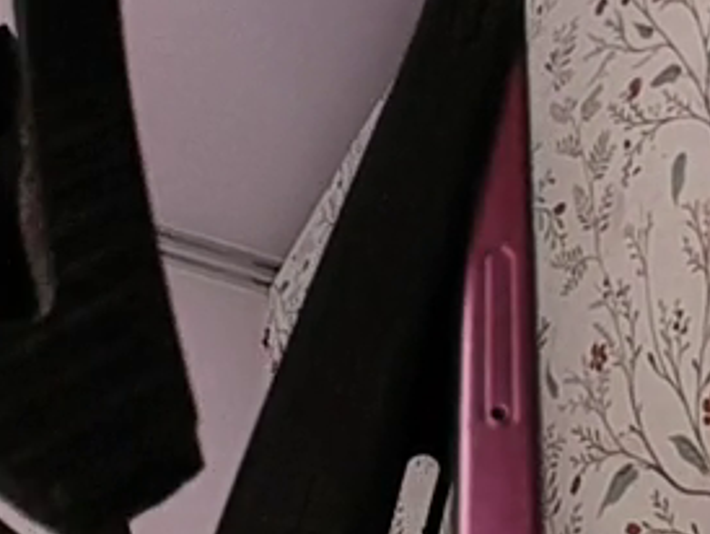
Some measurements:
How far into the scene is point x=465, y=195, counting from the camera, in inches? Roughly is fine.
It's roughly 3 in from the lens.
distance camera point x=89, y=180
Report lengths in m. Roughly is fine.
0.07 m.
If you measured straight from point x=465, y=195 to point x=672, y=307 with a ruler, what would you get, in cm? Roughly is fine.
31 cm or so.
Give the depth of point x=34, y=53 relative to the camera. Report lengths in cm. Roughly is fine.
7 cm.
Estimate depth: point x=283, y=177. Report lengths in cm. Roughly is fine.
About 96 cm.
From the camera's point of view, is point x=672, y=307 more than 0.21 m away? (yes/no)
Yes
